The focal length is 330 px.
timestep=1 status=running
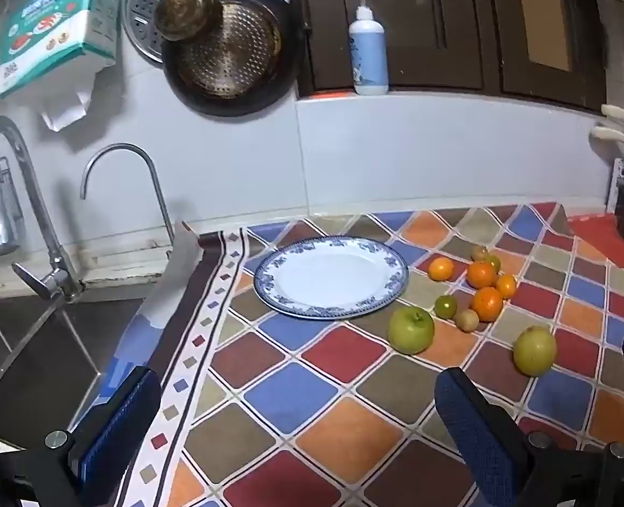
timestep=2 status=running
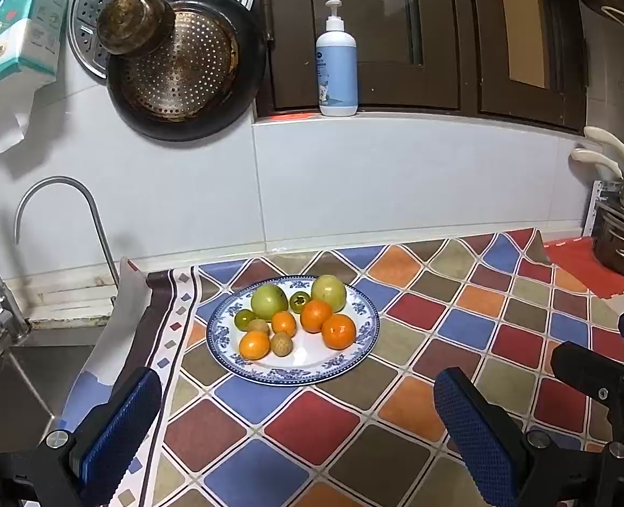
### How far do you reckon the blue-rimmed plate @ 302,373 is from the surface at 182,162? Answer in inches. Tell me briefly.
~13.4 inches

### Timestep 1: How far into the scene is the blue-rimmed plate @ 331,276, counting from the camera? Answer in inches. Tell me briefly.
Somewhere near 18.9 inches.

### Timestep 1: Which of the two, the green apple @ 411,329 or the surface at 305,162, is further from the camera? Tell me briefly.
The surface at 305,162 is further.

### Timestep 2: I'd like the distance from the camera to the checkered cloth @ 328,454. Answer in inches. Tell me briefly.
The camera is 10.0 inches from the checkered cloth @ 328,454.

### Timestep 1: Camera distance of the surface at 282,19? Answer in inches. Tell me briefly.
Its depth is about 15.9 inches.

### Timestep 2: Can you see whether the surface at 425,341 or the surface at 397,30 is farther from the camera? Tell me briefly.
Probably the surface at 397,30.

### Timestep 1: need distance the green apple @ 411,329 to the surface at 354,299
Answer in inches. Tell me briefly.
About 4.7 inches.

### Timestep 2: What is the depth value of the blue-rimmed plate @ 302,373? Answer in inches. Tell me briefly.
13.2 inches.

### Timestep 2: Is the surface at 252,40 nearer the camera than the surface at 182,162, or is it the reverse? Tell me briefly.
The surface at 252,40, by the look of it.

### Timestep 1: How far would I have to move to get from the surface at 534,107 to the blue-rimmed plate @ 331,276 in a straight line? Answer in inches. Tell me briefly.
The distance is about 20.2 inches.

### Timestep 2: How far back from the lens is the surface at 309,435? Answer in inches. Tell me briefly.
Approximately 10.7 inches.

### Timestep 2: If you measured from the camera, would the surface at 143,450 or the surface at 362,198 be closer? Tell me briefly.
I'd say the surface at 143,450.

